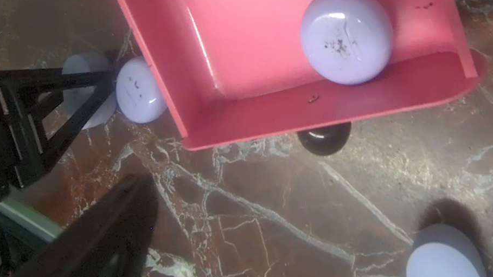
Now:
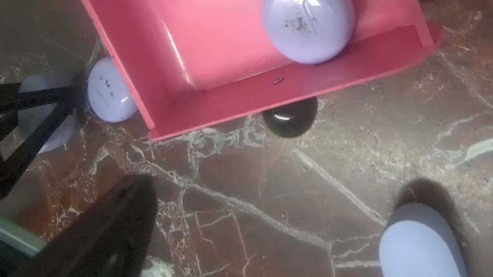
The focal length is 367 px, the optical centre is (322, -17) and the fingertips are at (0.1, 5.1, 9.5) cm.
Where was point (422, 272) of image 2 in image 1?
out of view
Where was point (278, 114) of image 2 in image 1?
[312, 132]
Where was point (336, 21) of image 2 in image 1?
[376, 45]
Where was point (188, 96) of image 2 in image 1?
[219, 105]
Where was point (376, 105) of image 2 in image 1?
[406, 124]
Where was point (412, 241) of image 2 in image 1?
[439, 261]
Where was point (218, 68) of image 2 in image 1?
[251, 79]
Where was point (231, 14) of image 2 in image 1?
[267, 28]
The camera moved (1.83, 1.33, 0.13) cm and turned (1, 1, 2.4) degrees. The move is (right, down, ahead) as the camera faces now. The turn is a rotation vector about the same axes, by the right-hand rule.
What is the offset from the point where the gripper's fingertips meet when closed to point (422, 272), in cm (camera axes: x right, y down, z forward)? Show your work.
Match in image 1: out of view, so can't triangulate
Depth ≈ 18.9 cm
Right of the camera ≈ 5.2 cm
Down from the camera ≈ 13.9 cm
From the fingertips = (right, down, depth) − fingertips = (5.2, 13.9, 18.9) − (0.1, 5.1, 9.5) = (5.1, 8.8, 9.4) cm
Between the fingers? no
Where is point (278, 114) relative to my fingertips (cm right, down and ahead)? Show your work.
Match in image 1: (312, 132)
Lens distortion: small
Corrected for the turn = (312, 132) rotated by (-1, -1, -2.4) degrees = (312, 140)
Parallax in x = 312 − 278 = 34 px
Pixels from centre = 312 − 322 = -10 px
Depth = (focal length × move right − pixels from centre × move ahead) ÷ parallax = (367 × 1.83 − (-10) × 0.13) ÷ 34 = (671.61 − (-1.3)) ÷ 34 = 672.91 ÷ 34 = 19.8 cm
Right of the camera ≈ -2.4 cm
Down from the camera ≈ 6.6 cm
From the fingertips = (right, down, depth) − fingertips = (-2.4, 6.6, 19.8) − (0.1, 5.1, 9.5) = (-2.5, 1.5, 10.3) cm
Between the fingers? no
